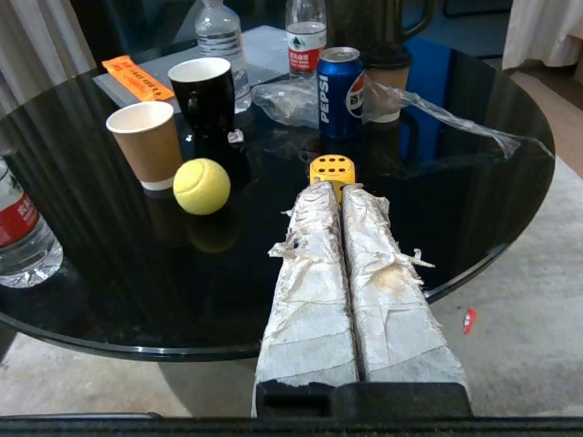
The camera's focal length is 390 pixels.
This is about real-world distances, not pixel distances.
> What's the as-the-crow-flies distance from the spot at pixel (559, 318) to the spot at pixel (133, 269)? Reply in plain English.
Roughly 83.9 centimeters in a straight line.
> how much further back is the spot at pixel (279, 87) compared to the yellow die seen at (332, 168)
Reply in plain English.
My estimate is 17.5 centimeters.
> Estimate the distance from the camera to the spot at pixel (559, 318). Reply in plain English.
Close to 80.1 centimeters.
